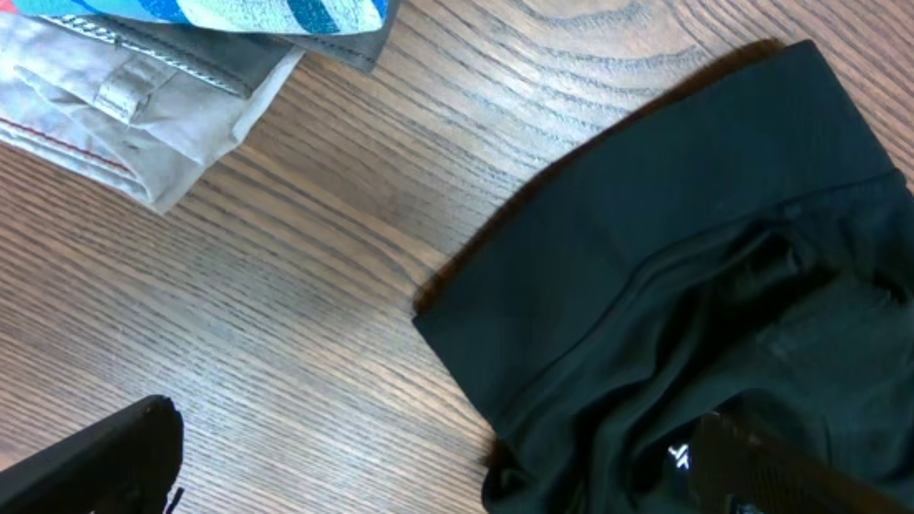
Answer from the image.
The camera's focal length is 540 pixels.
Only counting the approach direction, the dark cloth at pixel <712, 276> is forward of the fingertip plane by 117 mm.
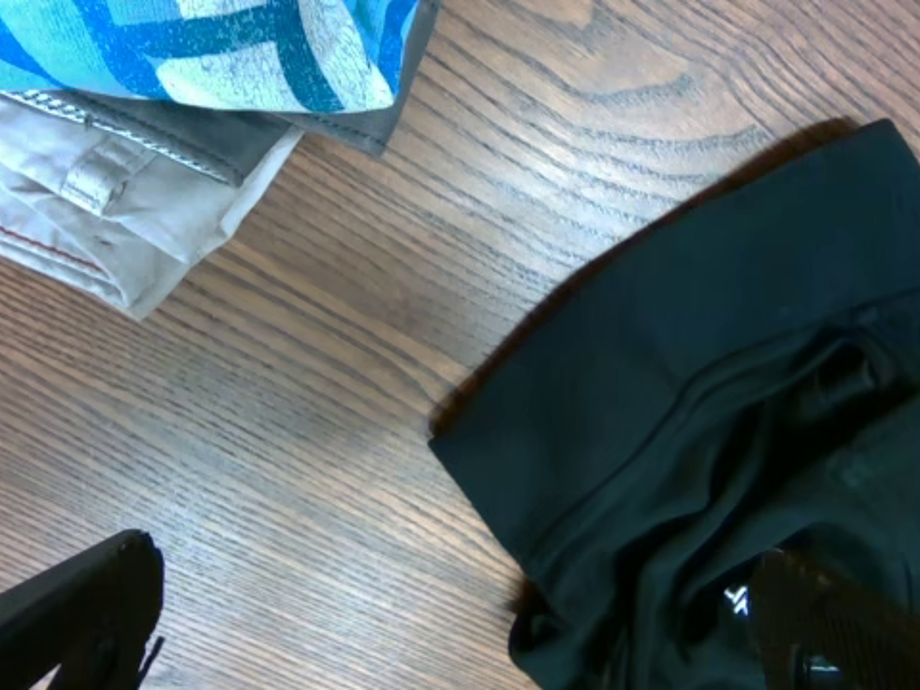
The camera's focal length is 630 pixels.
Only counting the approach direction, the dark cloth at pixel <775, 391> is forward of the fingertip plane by 117 mm.
